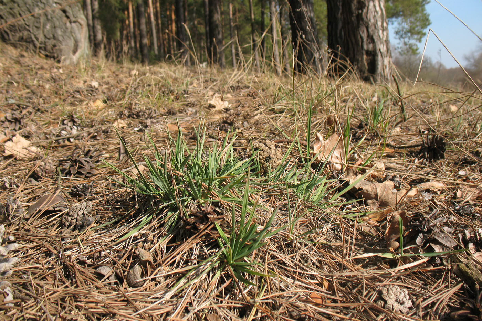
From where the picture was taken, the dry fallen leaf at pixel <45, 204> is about 0.396 m away.
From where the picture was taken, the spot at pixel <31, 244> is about 0.346 m away.
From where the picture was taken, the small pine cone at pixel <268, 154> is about 0.434 m away.
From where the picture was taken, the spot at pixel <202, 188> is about 0.367 m away.
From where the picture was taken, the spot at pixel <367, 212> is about 0.389 m away.
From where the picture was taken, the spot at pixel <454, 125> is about 0.591 m away.
